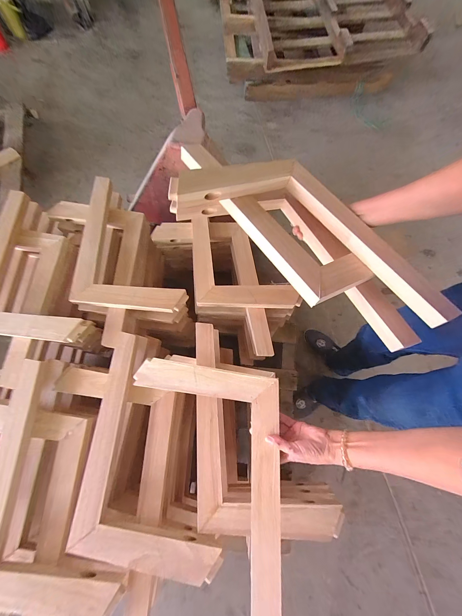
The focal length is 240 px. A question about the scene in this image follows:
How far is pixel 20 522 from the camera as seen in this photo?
518 millimetres

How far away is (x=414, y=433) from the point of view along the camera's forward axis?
1.101 feet

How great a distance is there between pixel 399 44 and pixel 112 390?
262.3cm

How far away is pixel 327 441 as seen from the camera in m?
0.407

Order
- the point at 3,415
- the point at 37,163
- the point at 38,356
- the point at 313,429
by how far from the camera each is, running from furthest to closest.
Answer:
the point at 37,163, the point at 38,356, the point at 3,415, the point at 313,429

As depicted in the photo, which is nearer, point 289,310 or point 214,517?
point 214,517

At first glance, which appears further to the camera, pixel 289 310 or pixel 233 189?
pixel 289 310

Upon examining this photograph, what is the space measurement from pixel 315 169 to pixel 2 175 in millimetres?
1564

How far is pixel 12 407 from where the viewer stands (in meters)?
0.545

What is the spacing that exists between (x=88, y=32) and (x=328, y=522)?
7.452ft

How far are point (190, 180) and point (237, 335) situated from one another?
604mm

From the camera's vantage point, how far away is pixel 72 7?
1.171 m

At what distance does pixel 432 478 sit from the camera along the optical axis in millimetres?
304

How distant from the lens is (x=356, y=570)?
797 millimetres

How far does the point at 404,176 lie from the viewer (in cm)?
138.0

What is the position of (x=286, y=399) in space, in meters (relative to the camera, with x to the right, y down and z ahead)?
(0.205, 0.337, 0.873)

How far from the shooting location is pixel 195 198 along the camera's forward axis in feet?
1.370

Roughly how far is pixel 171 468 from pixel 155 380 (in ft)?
0.928

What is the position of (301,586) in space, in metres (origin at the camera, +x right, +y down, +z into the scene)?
(0.226, 0.899, 0.762)

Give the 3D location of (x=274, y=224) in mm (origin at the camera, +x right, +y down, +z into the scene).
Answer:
(86, -164, 465)

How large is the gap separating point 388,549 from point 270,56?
237.3 centimetres

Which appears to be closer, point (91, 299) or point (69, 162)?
point (91, 299)

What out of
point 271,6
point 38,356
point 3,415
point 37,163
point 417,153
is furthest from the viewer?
point 271,6
